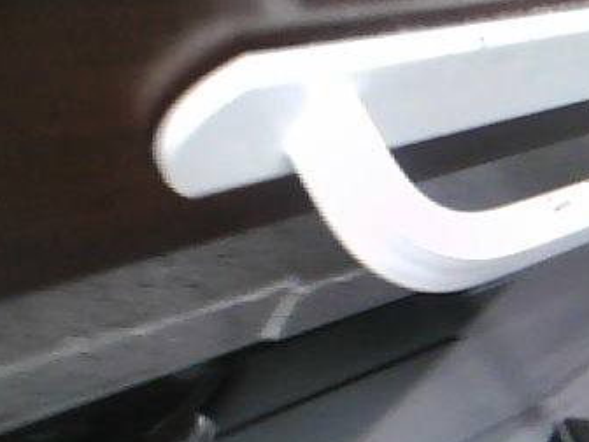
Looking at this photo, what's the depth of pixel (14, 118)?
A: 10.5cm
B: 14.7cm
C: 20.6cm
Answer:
A
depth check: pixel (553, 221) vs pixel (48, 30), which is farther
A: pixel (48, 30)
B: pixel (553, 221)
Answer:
B
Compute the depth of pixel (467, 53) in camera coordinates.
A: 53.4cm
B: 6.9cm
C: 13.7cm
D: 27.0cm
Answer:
C
